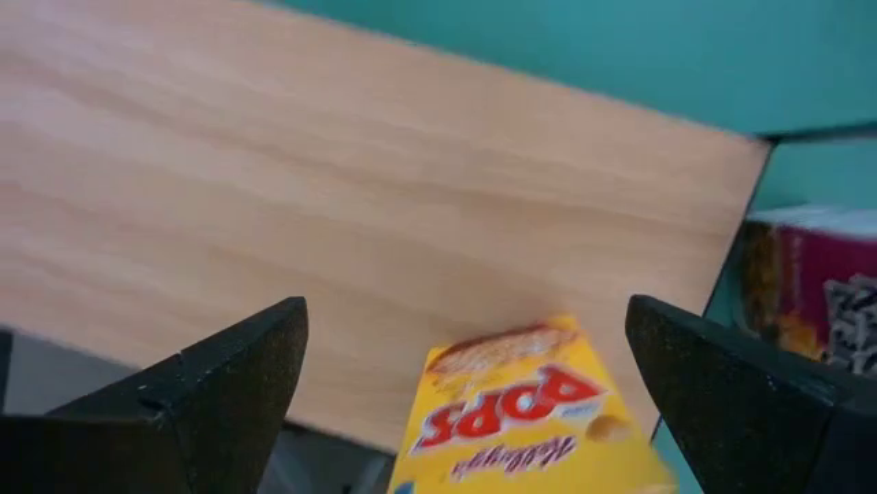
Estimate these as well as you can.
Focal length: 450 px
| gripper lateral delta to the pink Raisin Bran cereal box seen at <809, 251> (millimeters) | 144 to the right |
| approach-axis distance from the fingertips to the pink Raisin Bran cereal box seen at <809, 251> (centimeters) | 8 |
